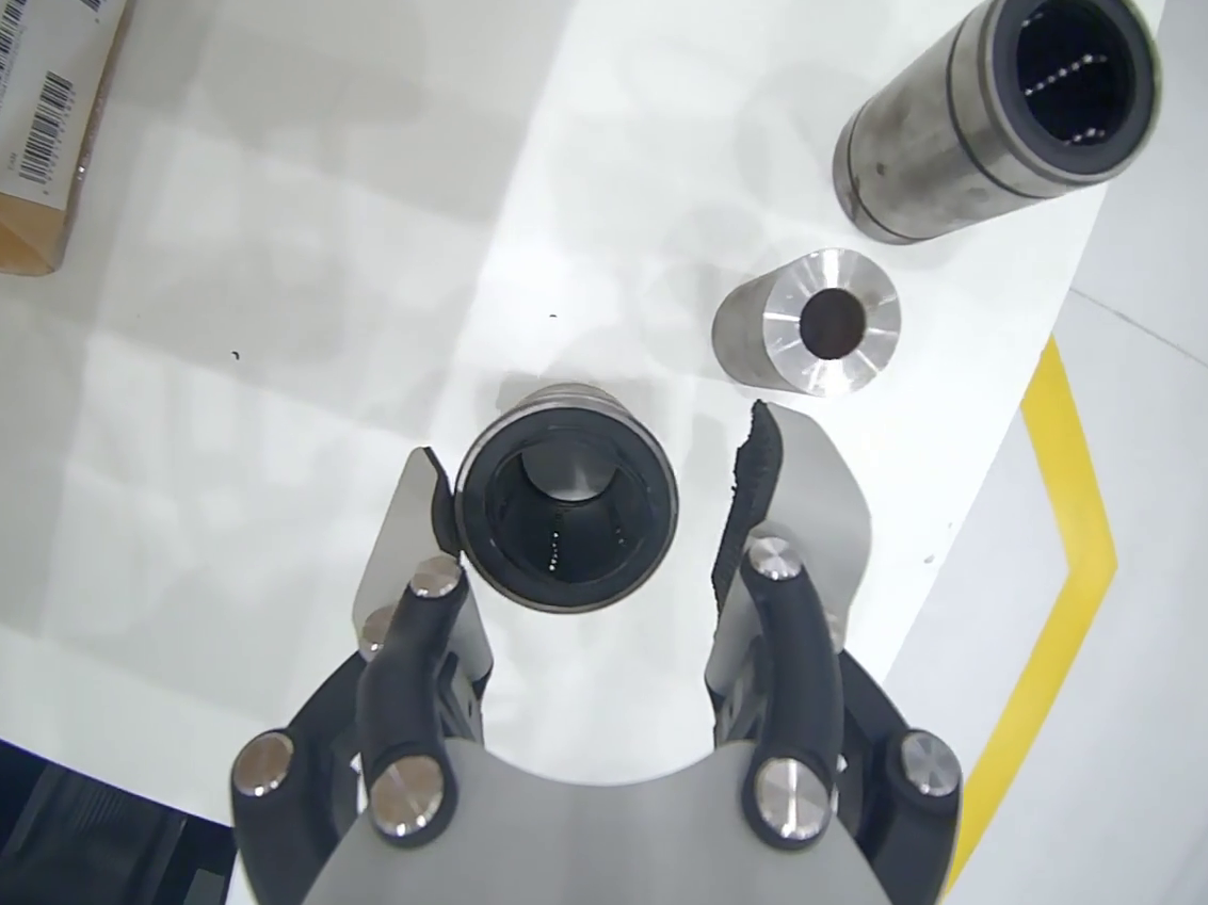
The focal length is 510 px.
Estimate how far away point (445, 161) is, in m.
0.161
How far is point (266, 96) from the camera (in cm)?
15.4
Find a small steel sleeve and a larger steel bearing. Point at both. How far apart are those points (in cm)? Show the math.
Small steel sleeve: at (811, 323), depth ≈ 13.2 cm
Larger steel bearing: at (997, 115), depth ≈ 10.2 cm
Offset in the image plane ≈ 5.0 cm
Depth offset = 13.2 − 10.2 = 3.0 cm
Straight-line distance = √(offset in the image plane² + depth offset²) = √(5.0² + 3.0²) = 5.8 cm
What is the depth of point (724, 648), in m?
0.087
